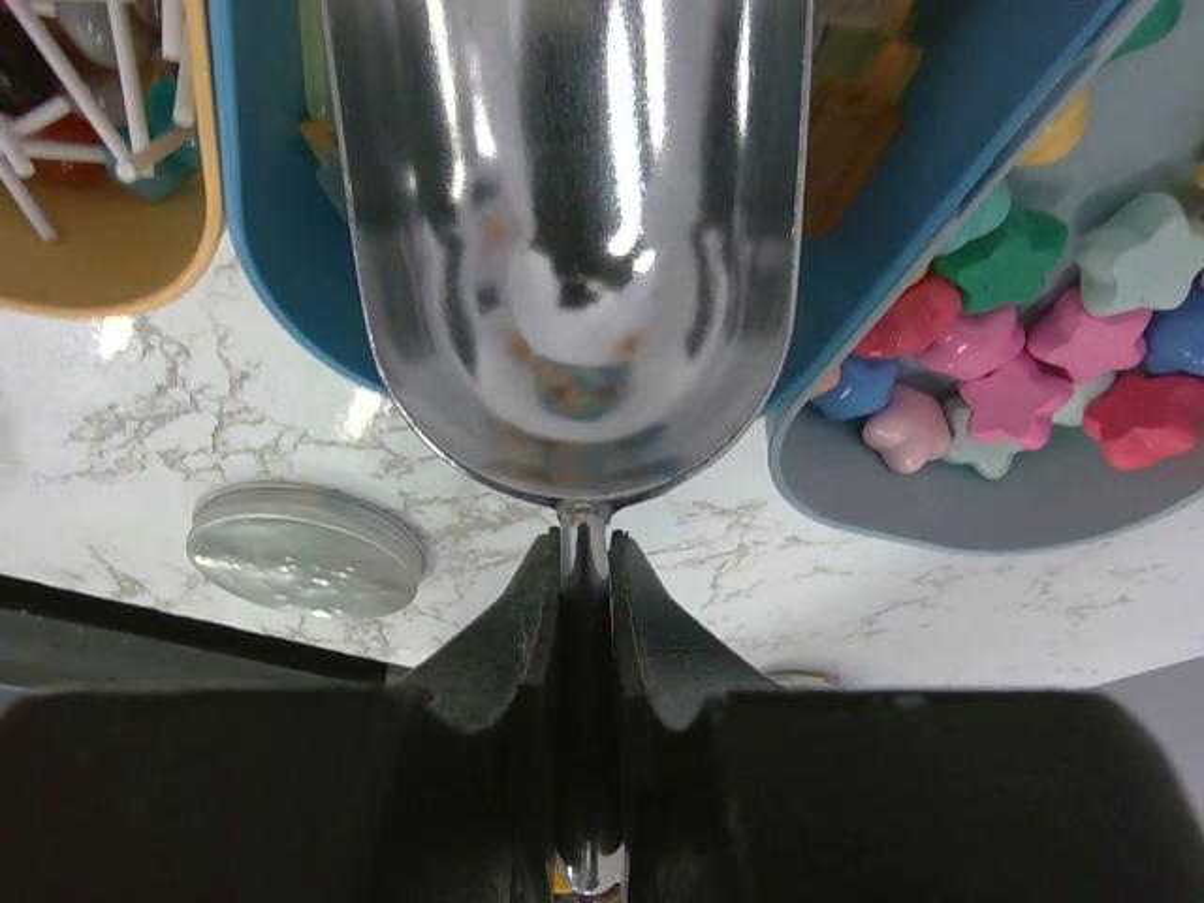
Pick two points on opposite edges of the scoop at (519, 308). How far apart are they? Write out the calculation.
Actual span: about 6.2 cm
Opposite edges: (365, 308), (792, 308)
Span in pixels = 792 - 365 = 427 px
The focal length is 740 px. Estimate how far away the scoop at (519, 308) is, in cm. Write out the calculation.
Distance = focal length * actual span / span in pixels = 740 * 6.2 / 427 = 10.7 cm
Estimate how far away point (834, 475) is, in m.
0.18
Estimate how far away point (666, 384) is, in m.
0.11
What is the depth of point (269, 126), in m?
0.11
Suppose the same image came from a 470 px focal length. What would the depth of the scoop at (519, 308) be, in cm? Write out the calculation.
Distance = focal length * actual span / span in pixels = 470 * 6.2 / 427 = 6.8 cm
